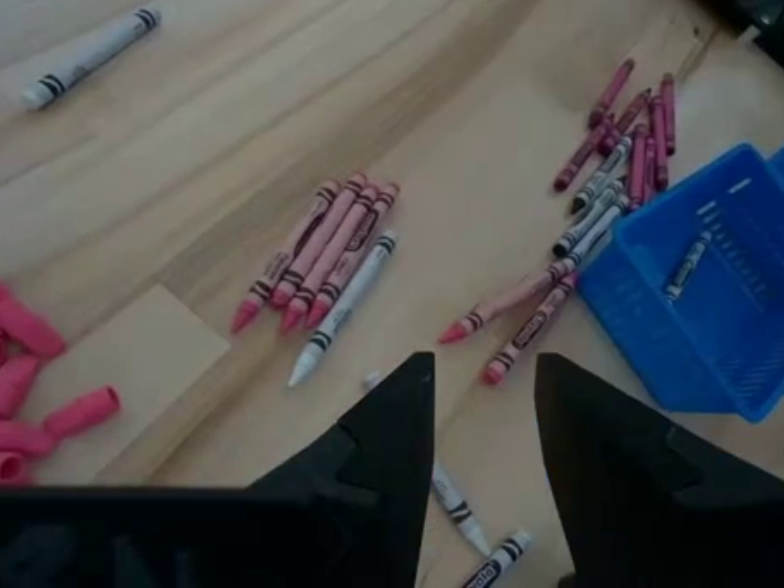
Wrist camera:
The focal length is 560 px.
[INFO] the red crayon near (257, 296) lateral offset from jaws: 9 centimetres to the left
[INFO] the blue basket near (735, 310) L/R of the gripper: right
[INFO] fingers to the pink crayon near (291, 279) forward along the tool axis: 14 centimetres
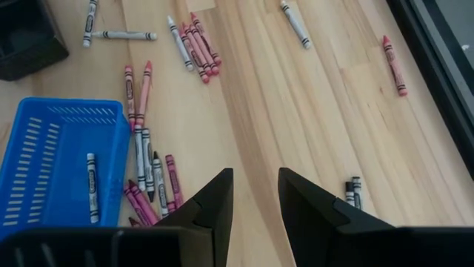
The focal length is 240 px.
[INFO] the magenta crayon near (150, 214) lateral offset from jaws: 11 centimetres to the left
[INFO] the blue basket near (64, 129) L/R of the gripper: left
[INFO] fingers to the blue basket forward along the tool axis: 19 centimetres
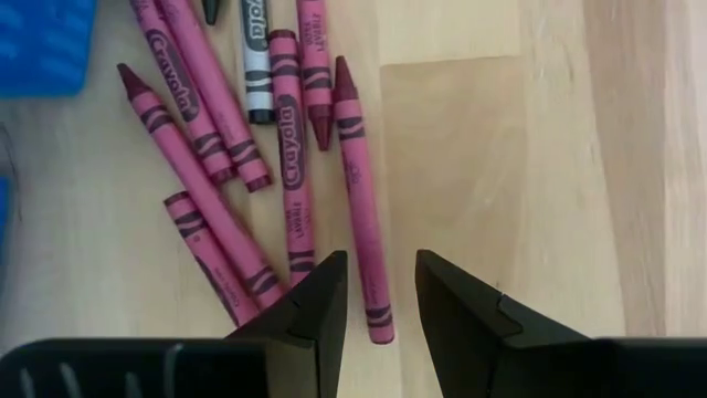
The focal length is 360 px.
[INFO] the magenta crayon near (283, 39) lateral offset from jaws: 3 centimetres to the left
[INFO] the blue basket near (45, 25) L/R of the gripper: left
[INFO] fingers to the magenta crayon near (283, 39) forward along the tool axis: 2 centimetres
